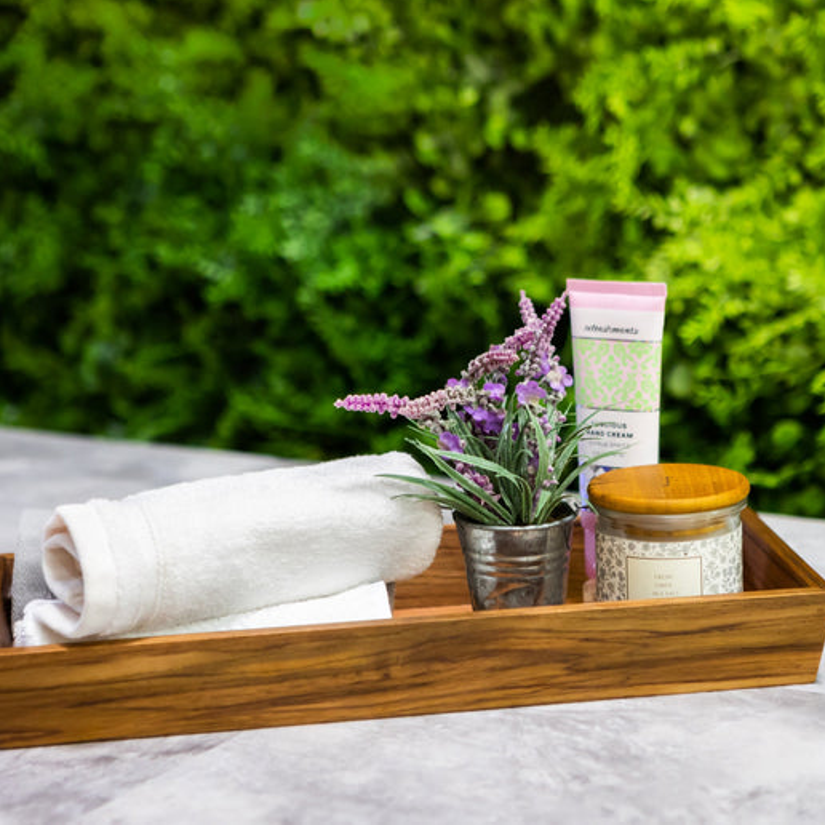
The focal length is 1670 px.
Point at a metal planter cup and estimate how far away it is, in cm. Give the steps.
Location: (517, 561)
Opposite edges: (466, 561), (568, 563)
Span in the image = sqrt((568 - 466)^2 + (563 - 561)^2) = 102 px
True span: about 4.9 cm
Depth = focal length * true span / span in the image = 1670 * 4.9 / 102 = 80.2 cm
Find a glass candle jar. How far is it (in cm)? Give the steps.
Location: (669, 531)
Opposite edges: (597, 546), (739, 517)
Span in the image = sqrt((739 - 597)^2 + (546 - 517)^2) = 145 px
True span: about 6.8 cm
Depth = focal length * true span / span in the image = 1670 * 6.8 / 145 = 78.3 cm
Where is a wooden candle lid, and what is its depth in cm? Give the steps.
Location: (669, 488)
Opposite edges: (589, 491), (749, 486)
Span in the image = sqrt((749 - 589)^2 + (491 - 486)^2) = 160 px
True span: about 7.5 cm
Depth = focal length * true span / span in the image = 1670 * 7.5 / 160 = 78.3 cm
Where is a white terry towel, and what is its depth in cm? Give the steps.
Location: (235, 546)
Opposite edges: (47, 577), (437, 507)
Span in the image = sqrt((437 - 47)^2 + (577 - 507)^2) = 396 px
True span: about 18.3 cm
Depth = focal length * true span / span in the image = 1670 * 18.3 / 396 = 77.2 cm
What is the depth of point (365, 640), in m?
0.748
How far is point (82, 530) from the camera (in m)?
0.736
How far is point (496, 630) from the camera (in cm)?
75.5
